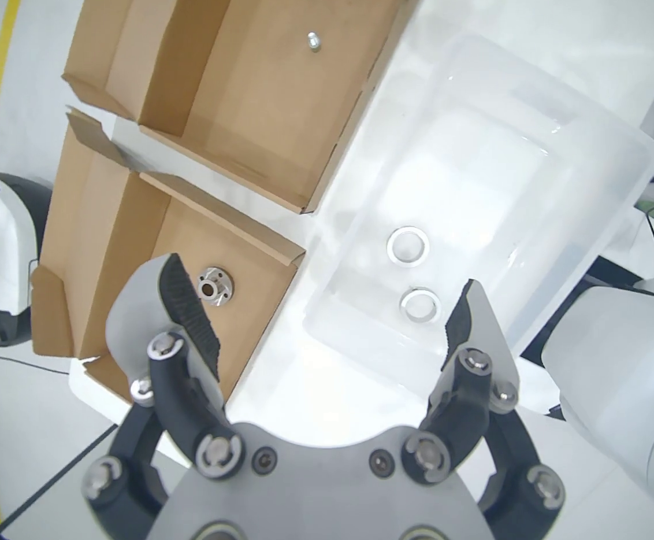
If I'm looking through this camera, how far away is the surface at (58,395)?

148.7 centimetres

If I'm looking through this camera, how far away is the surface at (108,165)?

35.0 centimetres

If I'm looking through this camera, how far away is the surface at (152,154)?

36.7 centimetres

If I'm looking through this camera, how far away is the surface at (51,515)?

47.8 centimetres

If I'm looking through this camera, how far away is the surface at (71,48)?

36.5 centimetres

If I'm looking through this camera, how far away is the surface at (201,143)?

34.9 centimetres

